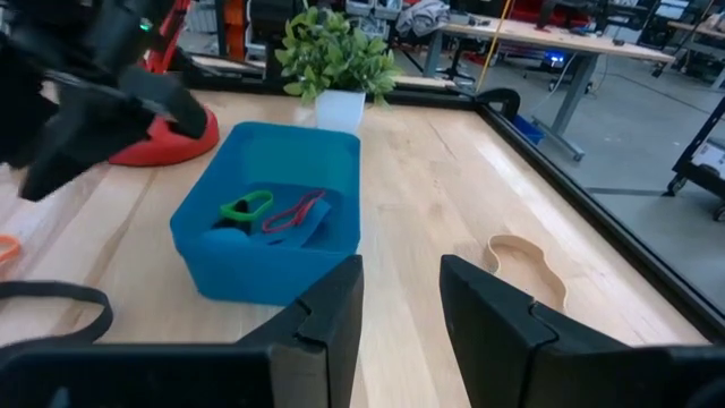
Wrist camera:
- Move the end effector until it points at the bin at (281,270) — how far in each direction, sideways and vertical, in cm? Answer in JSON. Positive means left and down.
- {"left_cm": 7, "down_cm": 7}
